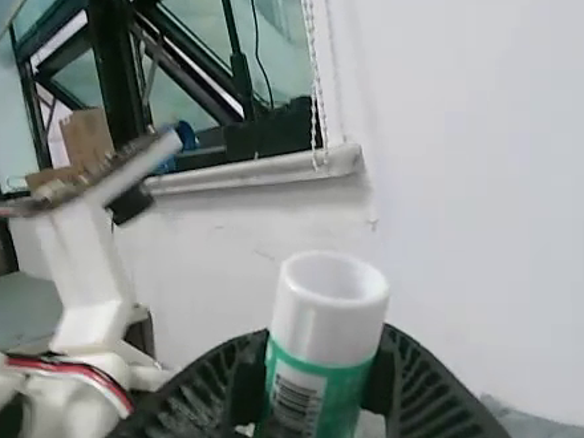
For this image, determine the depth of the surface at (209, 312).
~42.8 inches
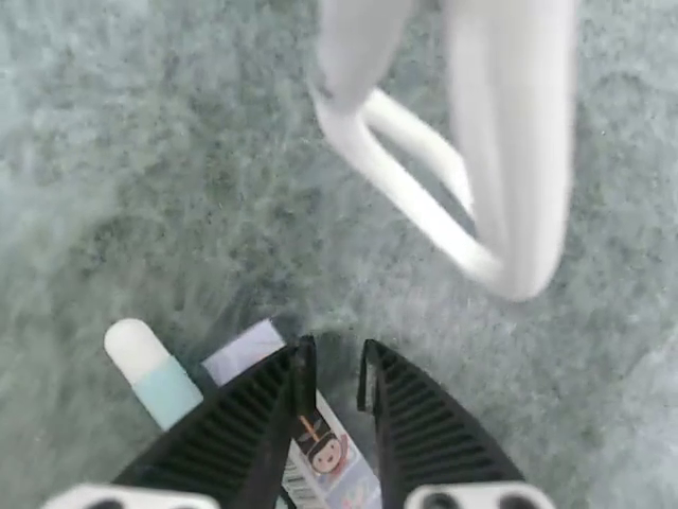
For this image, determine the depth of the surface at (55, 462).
~5.1 inches
